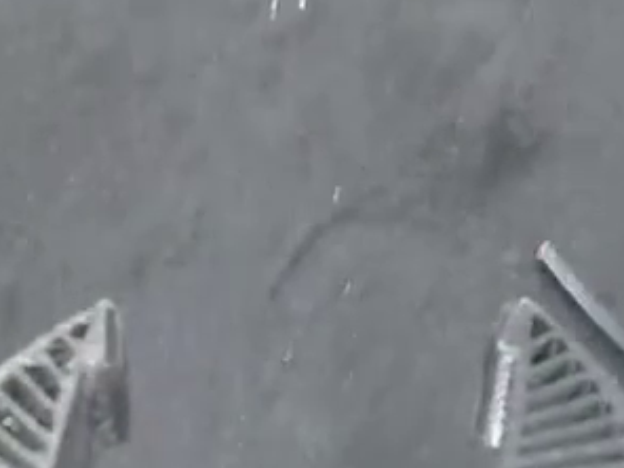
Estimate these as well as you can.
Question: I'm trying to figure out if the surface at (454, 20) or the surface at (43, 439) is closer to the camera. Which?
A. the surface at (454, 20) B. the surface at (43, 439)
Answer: B.

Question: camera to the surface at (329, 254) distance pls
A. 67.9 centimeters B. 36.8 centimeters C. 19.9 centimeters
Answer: C.

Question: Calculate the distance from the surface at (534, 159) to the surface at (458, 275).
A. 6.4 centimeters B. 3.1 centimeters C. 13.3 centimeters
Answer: B.

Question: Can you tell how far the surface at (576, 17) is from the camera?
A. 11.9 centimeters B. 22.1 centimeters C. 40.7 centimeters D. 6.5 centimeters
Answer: B.

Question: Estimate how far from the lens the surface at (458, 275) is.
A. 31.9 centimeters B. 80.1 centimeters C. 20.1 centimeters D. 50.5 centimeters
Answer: C.

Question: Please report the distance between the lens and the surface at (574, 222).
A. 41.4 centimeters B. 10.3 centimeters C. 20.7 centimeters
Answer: C.

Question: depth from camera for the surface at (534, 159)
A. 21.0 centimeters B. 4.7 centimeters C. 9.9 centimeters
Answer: A.

